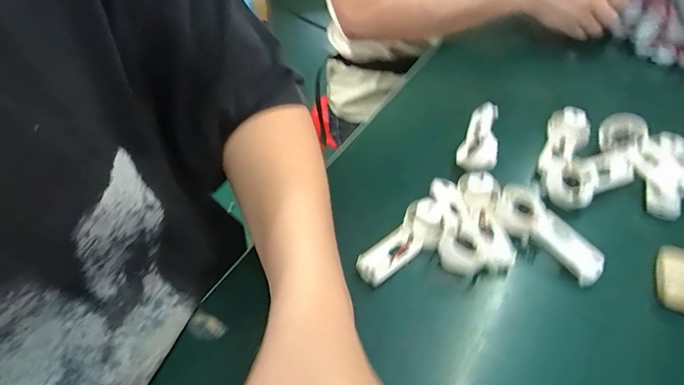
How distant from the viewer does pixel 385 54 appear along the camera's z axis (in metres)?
0.71

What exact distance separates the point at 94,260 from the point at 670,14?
696 millimetres

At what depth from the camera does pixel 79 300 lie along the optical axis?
0.25 meters

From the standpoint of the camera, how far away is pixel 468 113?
0.63 metres

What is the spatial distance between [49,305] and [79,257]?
3.4cm

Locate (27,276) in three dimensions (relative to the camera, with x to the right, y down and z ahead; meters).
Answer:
(-0.152, 0.041, 0.201)

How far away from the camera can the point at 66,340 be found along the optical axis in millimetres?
245

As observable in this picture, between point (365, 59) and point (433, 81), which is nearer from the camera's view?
point (433, 81)

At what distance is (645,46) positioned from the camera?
53.4 cm

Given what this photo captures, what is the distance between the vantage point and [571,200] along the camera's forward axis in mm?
372

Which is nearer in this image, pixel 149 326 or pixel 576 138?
pixel 149 326

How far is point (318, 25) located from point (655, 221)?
2.114 feet

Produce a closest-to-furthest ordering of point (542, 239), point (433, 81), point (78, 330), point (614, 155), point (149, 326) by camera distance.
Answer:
point (78, 330), point (149, 326), point (542, 239), point (614, 155), point (433, 81)

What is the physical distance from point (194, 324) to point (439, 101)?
19.07 inches

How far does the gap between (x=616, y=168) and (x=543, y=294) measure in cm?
14.1

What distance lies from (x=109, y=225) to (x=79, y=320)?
0.07 meters

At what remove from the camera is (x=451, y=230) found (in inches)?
13.36

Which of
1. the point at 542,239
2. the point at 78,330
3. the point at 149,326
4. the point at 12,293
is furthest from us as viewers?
the point at 542,239

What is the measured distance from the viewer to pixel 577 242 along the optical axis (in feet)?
1.09

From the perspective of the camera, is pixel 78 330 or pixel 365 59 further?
pixel 365 59

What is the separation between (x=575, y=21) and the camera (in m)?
0.54

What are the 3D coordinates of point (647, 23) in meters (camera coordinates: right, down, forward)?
(0.394, -0.217, 0.534)

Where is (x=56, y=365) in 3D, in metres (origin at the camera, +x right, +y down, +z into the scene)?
(-0.164, 0.099, 0.238)
